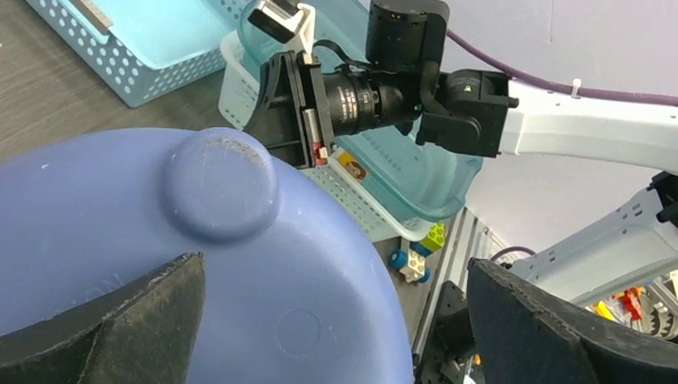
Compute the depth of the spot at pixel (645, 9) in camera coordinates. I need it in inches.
25.8 in

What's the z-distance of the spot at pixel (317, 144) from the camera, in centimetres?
41.4 cm

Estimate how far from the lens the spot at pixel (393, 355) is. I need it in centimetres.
17.0 cm

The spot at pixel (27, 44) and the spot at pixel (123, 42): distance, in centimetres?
11.8 cm

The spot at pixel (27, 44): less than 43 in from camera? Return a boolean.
true

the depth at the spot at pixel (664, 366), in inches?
2.4 in

